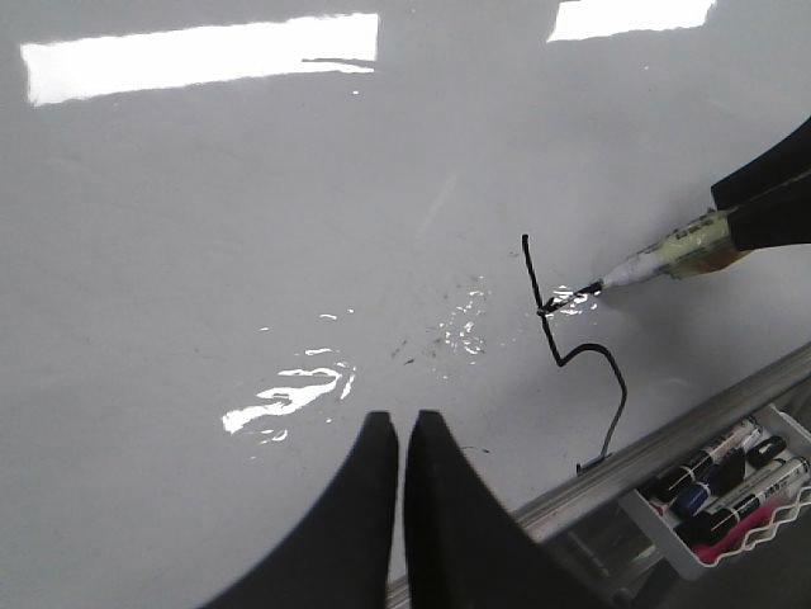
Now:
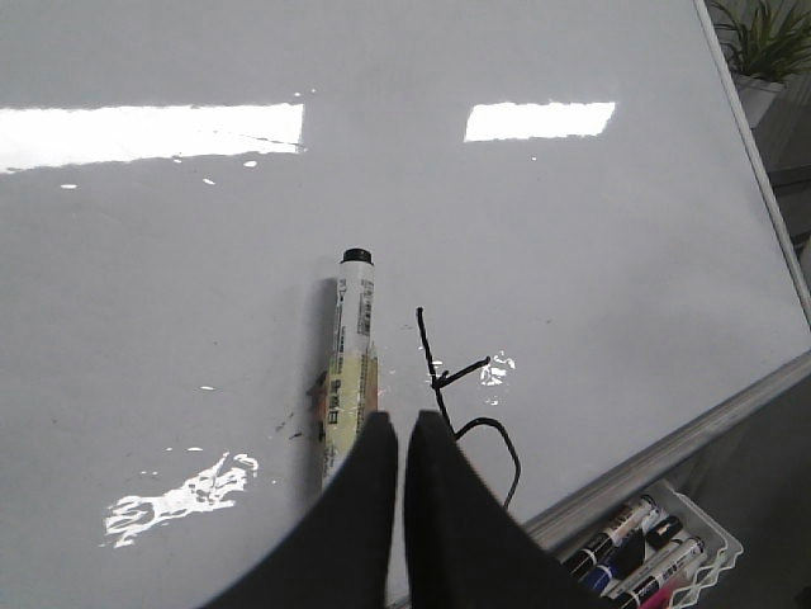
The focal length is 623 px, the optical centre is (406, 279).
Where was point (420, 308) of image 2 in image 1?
[525, 235]
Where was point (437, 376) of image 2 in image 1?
[543, 303]
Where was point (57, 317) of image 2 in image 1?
[192, 254]
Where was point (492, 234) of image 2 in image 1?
[599, 154]
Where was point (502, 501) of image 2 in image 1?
[608, 423]
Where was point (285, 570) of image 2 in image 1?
on the gripper
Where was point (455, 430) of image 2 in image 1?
[561, 355]
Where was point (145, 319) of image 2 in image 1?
[268, 253]
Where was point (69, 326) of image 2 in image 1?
[202, 262]
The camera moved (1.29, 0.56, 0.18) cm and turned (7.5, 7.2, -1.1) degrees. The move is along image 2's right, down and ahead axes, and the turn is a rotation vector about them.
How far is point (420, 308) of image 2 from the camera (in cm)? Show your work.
In image 1: (525, 235)
Lens distortion: small
Corrected for the turn = (525, 235) rotated by (-7.5, -7.2, 1.1) degrees = (445, 318)
Shift in x = 445 − 420 = 25 px
Pixels from centre = 445 − 406 = 39 px
Depth = (focal length × move right − pixels from centre × move ahead) ÷ shift = (623 × 1.29 − 39 × 0.18) ÷ 25 = (803.67 − 7.02) ÷ 25 = 796.65 ÷ 25 = 31.9 cm
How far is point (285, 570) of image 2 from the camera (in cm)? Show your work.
In image 1: it moves with the camera, so can't triangulate
Estimated depth ≈ 6.7 cm
